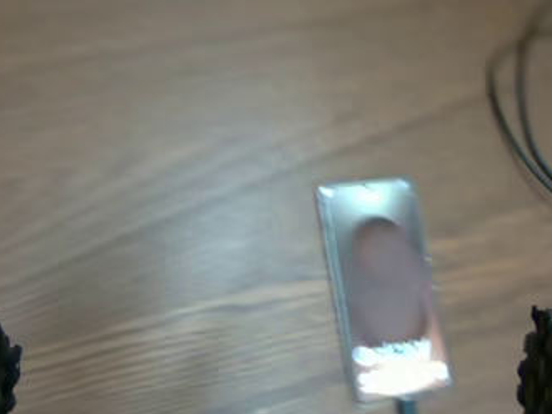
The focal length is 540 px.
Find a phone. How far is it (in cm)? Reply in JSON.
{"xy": [396, 359], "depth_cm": 40.6}
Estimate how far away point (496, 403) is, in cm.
41.6
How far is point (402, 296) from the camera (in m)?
0.422
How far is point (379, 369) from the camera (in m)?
0.402
